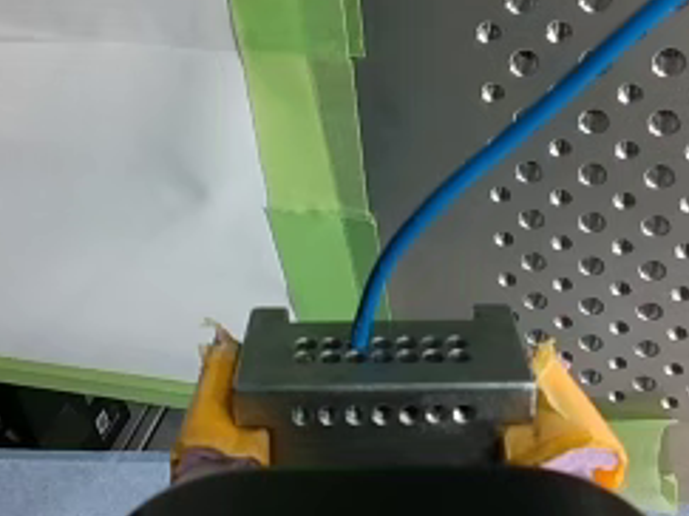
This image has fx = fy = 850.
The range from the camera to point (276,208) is 32.9 cm.
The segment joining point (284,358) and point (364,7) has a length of 16.0 cm.
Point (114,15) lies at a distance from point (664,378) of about 24.2 cm.
